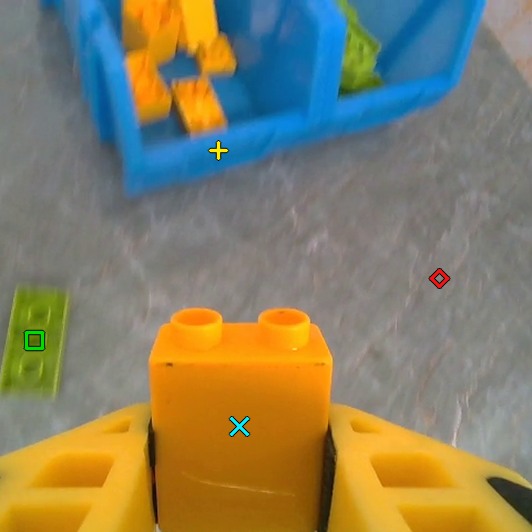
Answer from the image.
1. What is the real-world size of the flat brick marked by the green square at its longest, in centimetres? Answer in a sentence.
It's about 6.4 cm long.
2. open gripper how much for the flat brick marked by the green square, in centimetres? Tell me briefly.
roughly 3.4 cm
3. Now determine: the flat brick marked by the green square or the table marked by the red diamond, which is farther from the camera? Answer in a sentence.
The table sits farther back.
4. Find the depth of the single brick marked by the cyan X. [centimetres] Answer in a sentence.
Its depth is about 7.5 cm.
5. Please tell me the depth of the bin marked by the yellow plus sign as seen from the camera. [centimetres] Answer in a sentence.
The bin marked by the yellow plus sign sits about 30.2 cm away.
